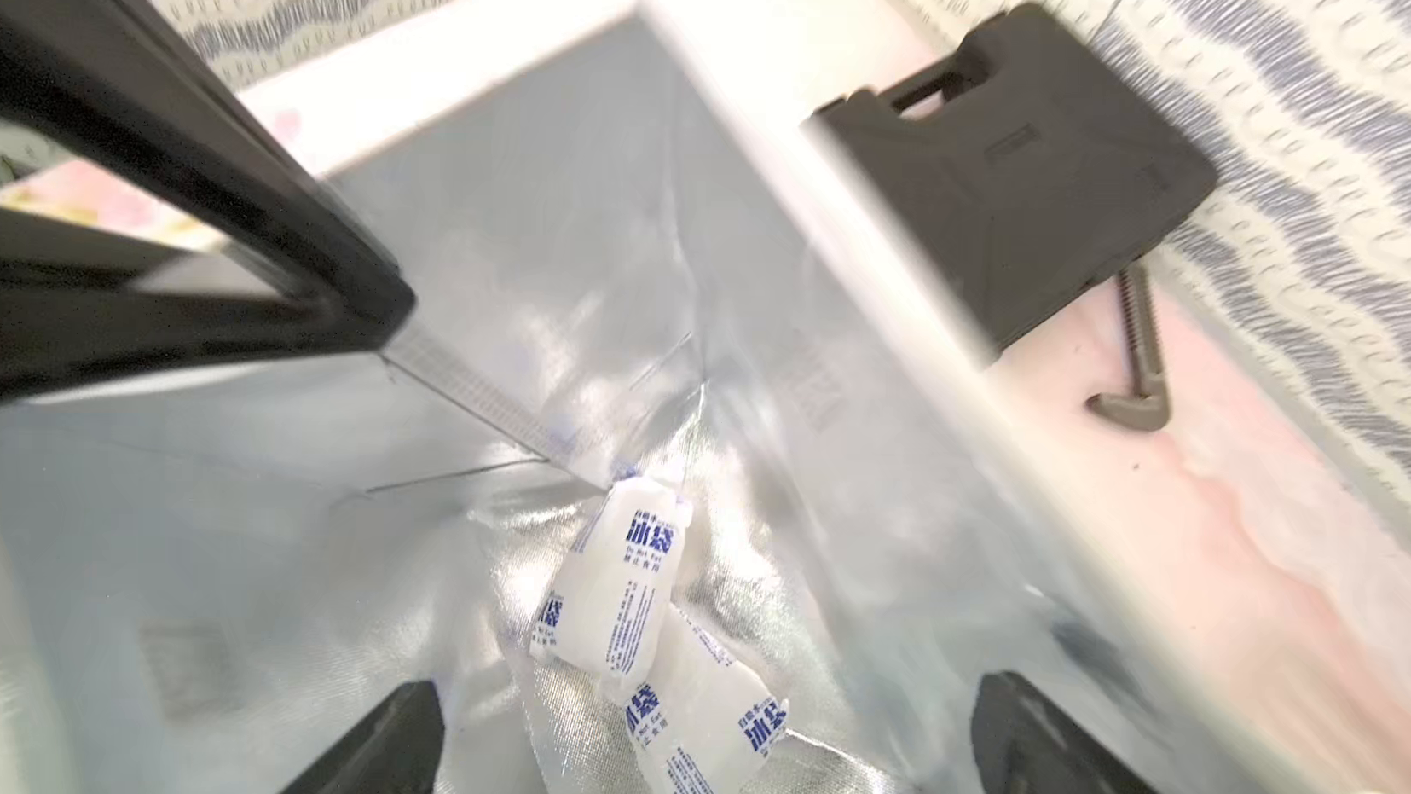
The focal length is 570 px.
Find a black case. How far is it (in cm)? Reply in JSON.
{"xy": [1038, 184], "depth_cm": 36.7}
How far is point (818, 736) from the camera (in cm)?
31.5
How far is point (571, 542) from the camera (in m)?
0.340
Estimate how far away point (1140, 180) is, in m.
0.371
